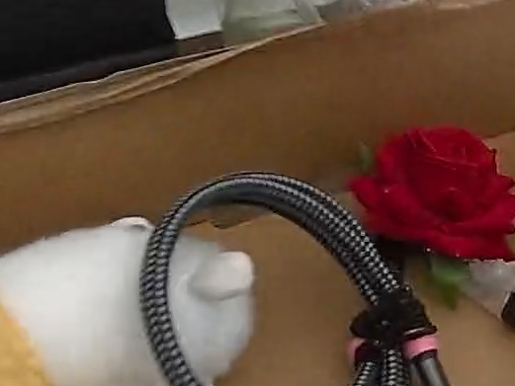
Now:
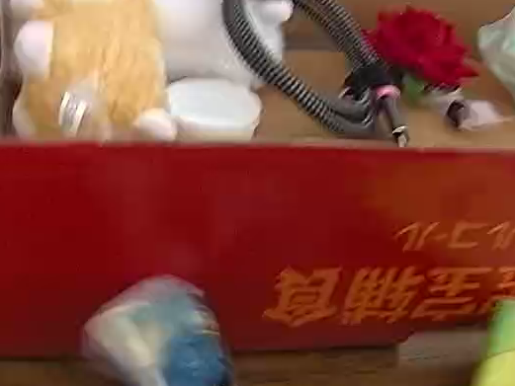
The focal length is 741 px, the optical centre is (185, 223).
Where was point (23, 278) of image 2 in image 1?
out of view
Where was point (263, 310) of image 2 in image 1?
out of view
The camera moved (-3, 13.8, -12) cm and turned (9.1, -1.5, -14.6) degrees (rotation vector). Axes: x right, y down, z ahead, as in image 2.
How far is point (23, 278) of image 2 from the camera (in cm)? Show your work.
In image 1: out of view, so can't triangulate
Estimated depth ≈ 17.5 cm
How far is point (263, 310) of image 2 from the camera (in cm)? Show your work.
In image 1: out of view, so can't triangulate
Estimated depth ≈ 19.1 cm
